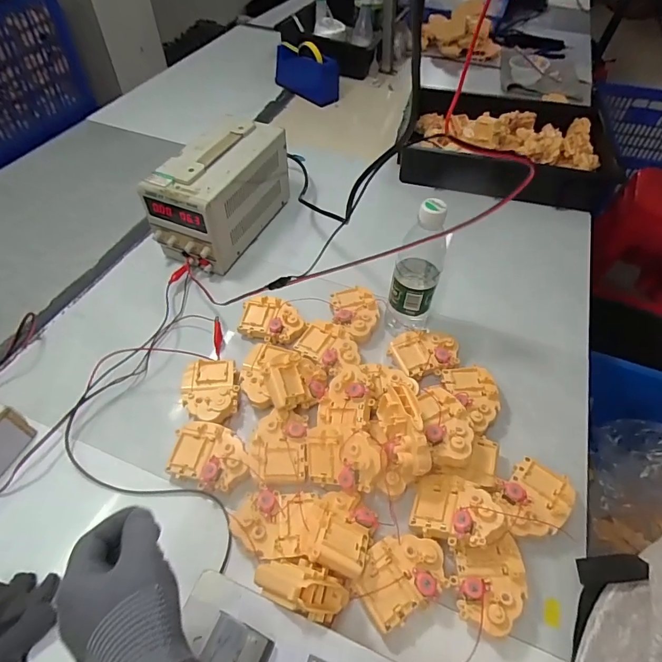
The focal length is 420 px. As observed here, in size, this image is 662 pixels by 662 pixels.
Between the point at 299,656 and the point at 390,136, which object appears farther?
the point at 390,136

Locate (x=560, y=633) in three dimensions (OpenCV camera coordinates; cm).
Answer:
(23.2, 30.6, 42.5)

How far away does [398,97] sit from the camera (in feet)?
4.03

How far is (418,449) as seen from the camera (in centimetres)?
45.2

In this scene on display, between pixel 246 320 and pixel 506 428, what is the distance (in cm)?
39.9

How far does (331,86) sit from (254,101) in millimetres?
409

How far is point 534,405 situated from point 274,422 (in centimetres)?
36.1

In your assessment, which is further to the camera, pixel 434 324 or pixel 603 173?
pixel 603 173

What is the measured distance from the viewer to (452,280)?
0.79 metres

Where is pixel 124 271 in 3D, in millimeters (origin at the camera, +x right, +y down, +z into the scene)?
(-355, -103, 722)

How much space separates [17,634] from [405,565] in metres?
0.38

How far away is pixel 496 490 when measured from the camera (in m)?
0.49

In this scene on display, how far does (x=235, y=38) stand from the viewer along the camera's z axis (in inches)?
55.15

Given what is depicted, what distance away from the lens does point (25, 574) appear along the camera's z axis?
17.14 inches

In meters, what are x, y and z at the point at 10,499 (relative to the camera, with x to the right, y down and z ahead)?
(-0.372, 0.196, 0.487)

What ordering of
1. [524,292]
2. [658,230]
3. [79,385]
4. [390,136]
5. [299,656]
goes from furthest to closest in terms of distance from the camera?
[658,230]
[390,136]
[524,292]
[79,385]
[299,656]

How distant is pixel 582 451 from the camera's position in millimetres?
555

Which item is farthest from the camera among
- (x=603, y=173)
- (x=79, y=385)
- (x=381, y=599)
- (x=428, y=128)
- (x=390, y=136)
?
(x=390, y=136)

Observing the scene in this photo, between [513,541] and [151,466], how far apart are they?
1.403ft

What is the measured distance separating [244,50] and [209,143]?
957 millimetres

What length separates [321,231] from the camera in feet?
2.66

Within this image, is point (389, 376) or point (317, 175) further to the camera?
point (317, 175)

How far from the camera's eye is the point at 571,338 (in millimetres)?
722
